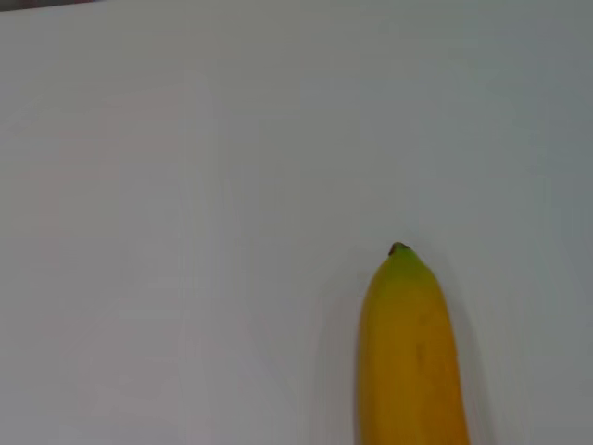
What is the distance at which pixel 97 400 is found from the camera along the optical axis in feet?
0.760

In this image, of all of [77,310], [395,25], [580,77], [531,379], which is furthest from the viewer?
[395,25]

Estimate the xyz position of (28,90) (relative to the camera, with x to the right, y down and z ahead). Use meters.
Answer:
(-0.160, -0.082, 0.348)

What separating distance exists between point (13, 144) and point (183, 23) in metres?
0.134

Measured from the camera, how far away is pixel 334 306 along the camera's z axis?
24.9cm

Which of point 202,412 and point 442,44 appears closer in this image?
point 202,412

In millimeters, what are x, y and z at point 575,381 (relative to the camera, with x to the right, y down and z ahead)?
(112, 62, 224)

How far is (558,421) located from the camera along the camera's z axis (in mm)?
215

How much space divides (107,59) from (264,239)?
17.5 centimetres

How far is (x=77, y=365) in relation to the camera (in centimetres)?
24.1

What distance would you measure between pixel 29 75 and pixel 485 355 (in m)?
0.309

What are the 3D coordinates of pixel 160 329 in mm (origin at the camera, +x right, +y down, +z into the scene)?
(-57, 46, 249)

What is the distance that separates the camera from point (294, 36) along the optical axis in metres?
0.362

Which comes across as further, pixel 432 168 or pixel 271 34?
pixel 271 34

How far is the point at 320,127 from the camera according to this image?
1.032 feet

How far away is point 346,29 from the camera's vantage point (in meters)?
0.363

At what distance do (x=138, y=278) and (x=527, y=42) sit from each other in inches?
10.46

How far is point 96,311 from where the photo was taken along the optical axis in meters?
0.256

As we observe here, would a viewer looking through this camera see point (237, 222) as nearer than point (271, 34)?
Yes

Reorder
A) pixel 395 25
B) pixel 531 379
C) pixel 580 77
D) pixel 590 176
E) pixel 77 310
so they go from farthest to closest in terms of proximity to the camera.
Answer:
pixel 395 25 > pixel 580 77 > pixel 590 176 > pixel 77 310 > pixel 531 379

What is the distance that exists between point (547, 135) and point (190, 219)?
0.191 metres

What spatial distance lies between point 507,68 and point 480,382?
7.63 inches

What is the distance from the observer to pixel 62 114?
334 millimetres
